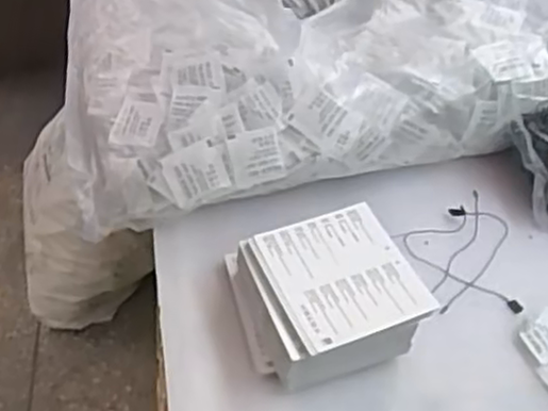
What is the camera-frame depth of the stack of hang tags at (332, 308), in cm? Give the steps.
Opposite edges: (250, 356), (435, 298)
Real size parallel to the image plane ~ 13.5 cm
Size in pixels = sqrt((435 - 250)**2 + (356 - 298)**2) = 194 px
Focal length ~ 760 px
Distance = focal length * real size / size in pixels = 760 * 13.5 / 194 = 52.9 cm
